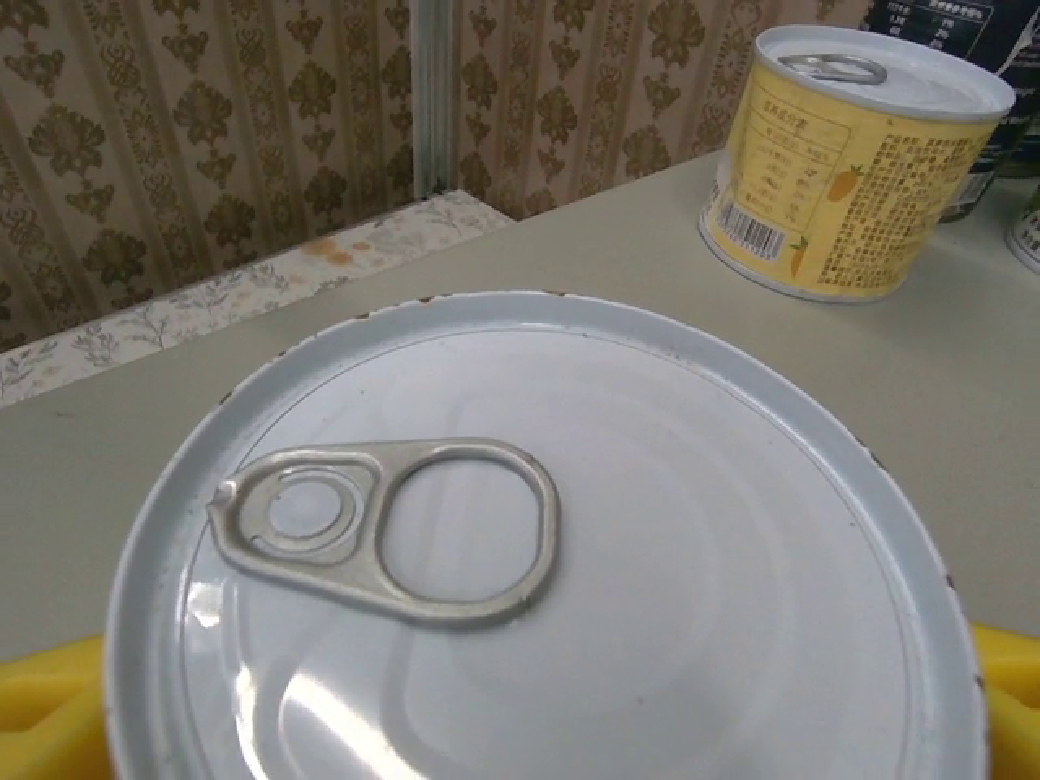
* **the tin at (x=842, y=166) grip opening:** 7 centimetres
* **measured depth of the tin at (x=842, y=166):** 18 centimetres
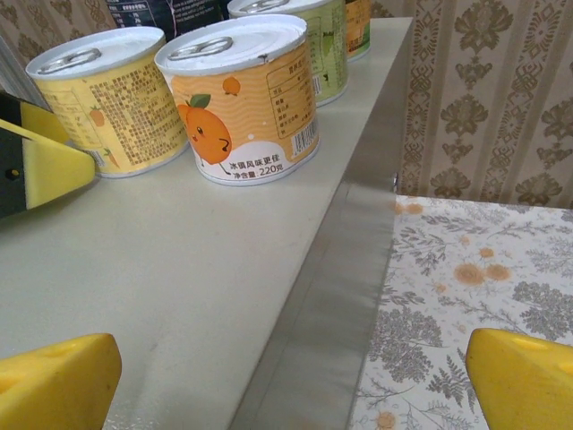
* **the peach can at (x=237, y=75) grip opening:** 7 centimetres
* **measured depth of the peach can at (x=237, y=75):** 14 centimetres
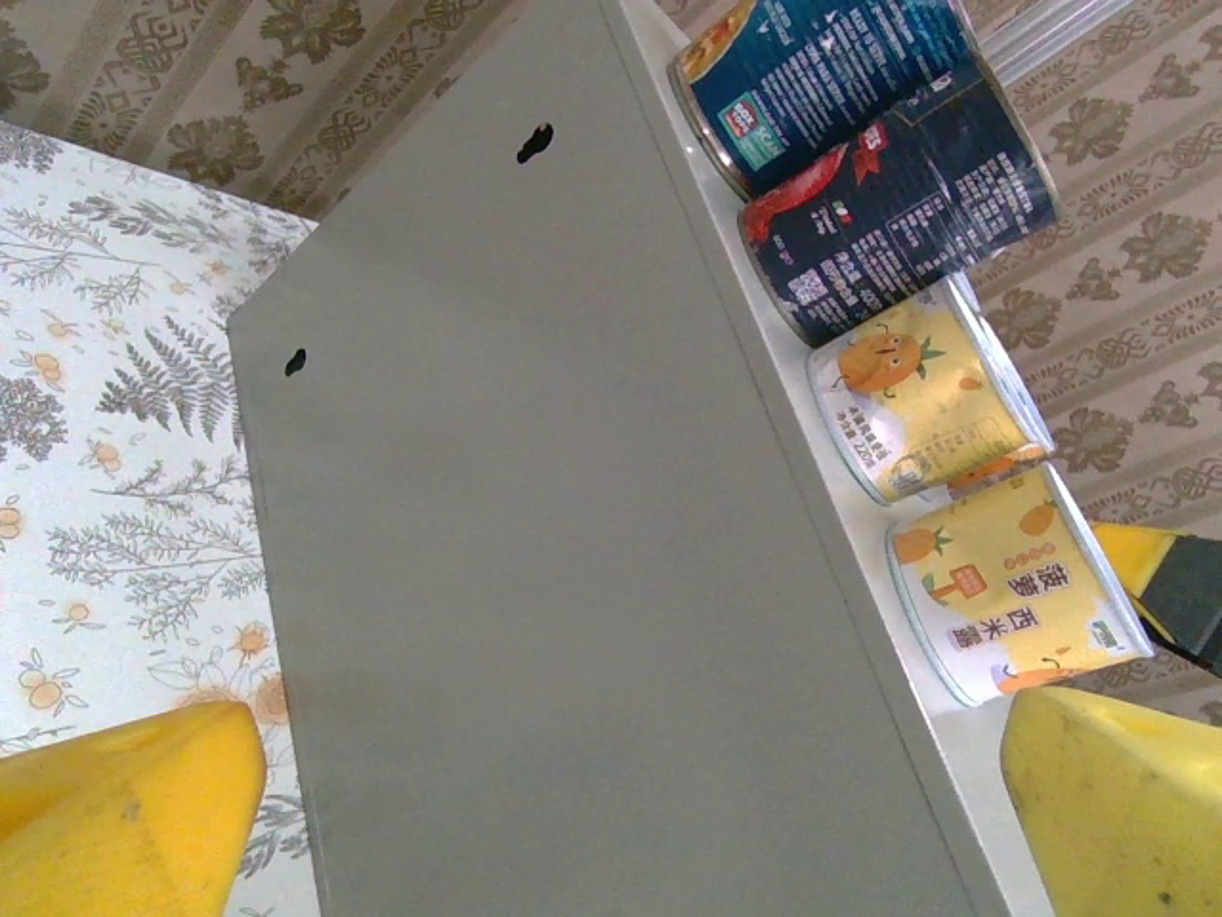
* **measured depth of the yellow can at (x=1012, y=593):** 26 centimetres
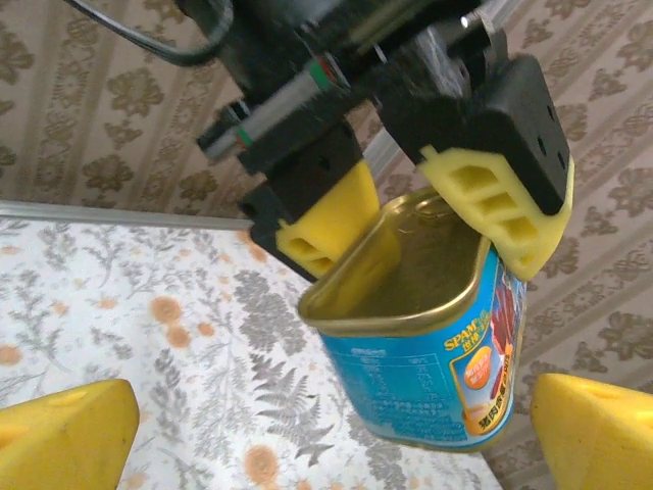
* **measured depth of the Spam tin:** 10 centimetres
